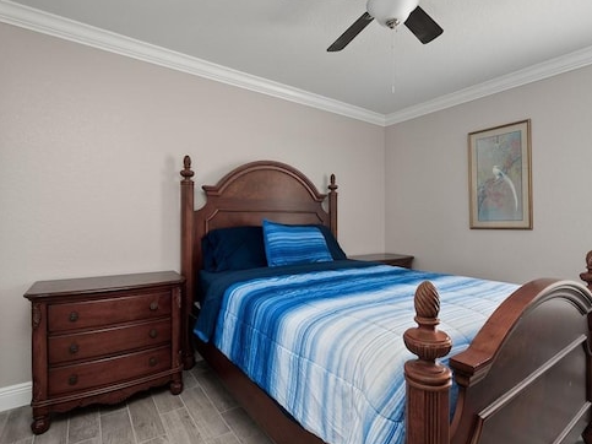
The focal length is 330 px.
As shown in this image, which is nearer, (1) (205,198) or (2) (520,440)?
(2) (520,440)

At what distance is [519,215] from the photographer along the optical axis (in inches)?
117

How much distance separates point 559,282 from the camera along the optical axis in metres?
1.33

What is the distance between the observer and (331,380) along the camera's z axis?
1.15 m

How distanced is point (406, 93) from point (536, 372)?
3.00m

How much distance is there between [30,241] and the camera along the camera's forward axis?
7.30 feet

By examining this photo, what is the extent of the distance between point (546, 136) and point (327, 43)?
6.65 ft

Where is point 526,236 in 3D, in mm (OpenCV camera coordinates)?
(2097, 132, 2936)

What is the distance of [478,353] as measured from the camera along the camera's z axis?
94cm

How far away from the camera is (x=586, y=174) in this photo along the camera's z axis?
2.59 metres

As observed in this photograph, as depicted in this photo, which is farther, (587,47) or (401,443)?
(587,47)

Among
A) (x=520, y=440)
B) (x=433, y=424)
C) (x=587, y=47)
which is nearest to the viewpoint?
(x=433, y=424)

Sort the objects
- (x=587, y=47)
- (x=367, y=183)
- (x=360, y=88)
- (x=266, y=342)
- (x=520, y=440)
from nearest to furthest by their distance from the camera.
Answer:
(x=520, y=440)
(x=266, y=342)
(x=587, y=47)
(x=360, y=88)
(x=367, y=183)

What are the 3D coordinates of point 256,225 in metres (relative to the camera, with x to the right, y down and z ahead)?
(-0.36, 0.04, 3.11)

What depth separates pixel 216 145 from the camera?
3.01 m

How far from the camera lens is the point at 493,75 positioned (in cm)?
306

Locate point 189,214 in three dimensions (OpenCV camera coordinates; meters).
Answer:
(-0.87, -0.06, 2.74)

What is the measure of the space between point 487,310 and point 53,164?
9.05 feet

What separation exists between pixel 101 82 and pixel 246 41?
1.11 meters

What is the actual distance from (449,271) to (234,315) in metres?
2.59

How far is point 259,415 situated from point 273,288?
665mm

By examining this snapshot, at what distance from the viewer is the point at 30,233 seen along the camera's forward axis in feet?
7.31

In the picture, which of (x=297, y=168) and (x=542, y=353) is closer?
(x=542, y=353)
